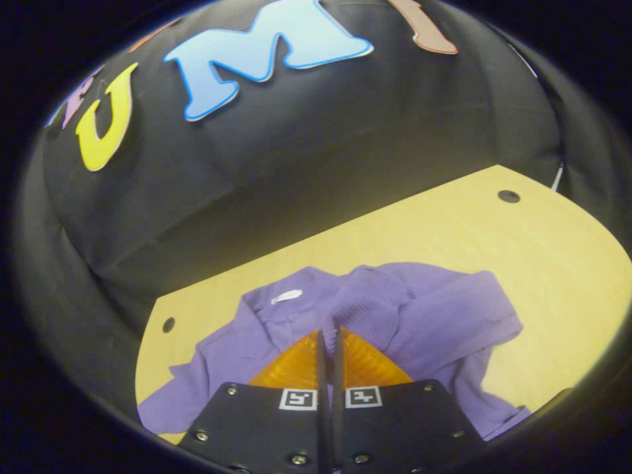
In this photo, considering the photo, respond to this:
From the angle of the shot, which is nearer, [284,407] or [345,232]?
[284,407]

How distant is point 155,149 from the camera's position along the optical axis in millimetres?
319

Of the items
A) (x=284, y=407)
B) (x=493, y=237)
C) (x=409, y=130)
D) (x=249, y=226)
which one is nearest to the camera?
(x=284, y=407)

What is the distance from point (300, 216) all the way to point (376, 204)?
171 millimetres

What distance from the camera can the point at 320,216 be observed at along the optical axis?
46.8cm

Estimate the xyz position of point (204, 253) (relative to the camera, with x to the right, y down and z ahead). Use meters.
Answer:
(-0.280, 0.039, 0.494)

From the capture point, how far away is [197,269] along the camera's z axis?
1.745ft

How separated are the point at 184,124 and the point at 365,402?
18.96 inches

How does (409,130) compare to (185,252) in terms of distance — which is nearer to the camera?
(409,130)

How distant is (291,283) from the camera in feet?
1.19

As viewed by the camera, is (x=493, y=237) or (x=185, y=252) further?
(x=185, y=252)

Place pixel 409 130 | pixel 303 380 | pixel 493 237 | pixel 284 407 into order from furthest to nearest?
pixel 409 130 → pixel 493 237 → pixel 303 380 → pixel 284 407

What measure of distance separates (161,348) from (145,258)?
1.095 ft

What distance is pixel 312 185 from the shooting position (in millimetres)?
417

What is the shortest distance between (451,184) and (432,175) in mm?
62

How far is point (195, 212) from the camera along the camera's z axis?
42.1cm

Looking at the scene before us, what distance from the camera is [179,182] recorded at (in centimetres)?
37.4

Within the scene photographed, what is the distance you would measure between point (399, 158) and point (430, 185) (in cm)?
12.0

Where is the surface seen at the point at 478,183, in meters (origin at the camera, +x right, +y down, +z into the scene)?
(0.389, -0.160, 0.403)

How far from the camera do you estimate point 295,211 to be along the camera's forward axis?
45.2 centimetres

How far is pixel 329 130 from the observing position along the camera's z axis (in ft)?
1.15

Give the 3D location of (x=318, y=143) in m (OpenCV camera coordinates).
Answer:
(0.005, -0.196, 0.365)

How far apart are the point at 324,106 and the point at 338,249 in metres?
0.31
